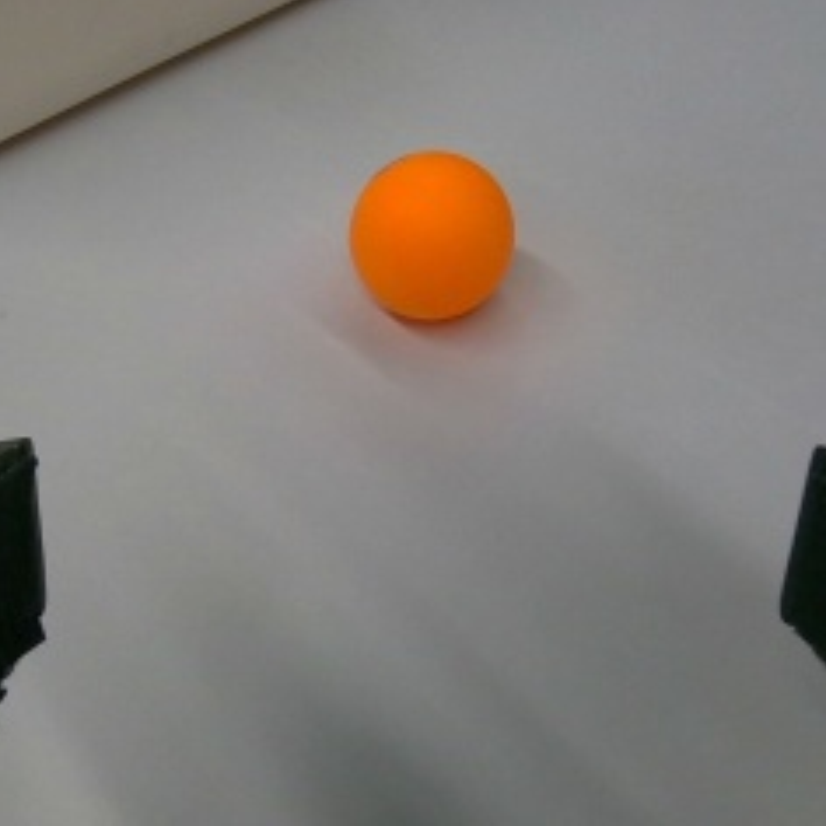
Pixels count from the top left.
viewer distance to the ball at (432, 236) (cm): 17.3
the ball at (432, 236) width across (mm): 38
